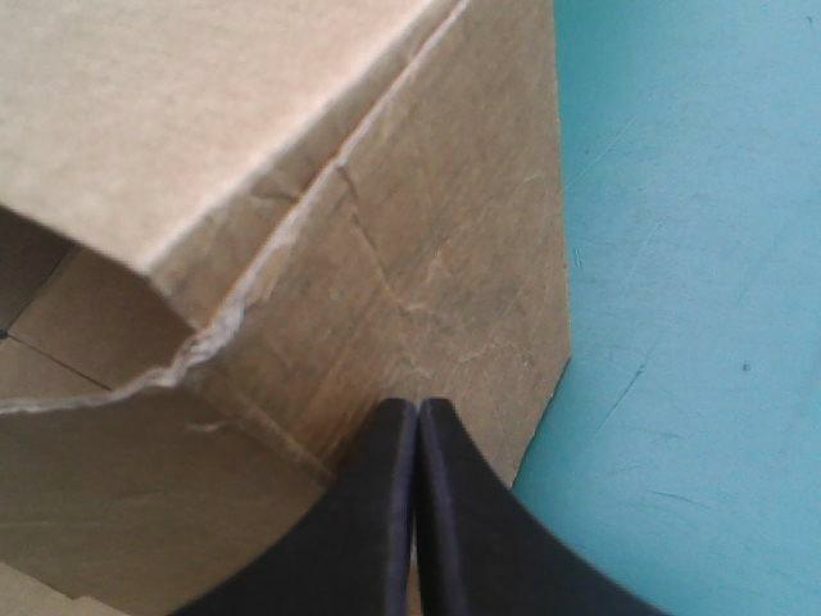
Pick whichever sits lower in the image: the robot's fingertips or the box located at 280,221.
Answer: The robot's fingertips.
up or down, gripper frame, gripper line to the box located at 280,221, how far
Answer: 5.1 centimeters up.
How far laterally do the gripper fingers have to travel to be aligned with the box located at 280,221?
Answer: 1.8 centimeters left.
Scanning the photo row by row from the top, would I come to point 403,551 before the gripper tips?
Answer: No.
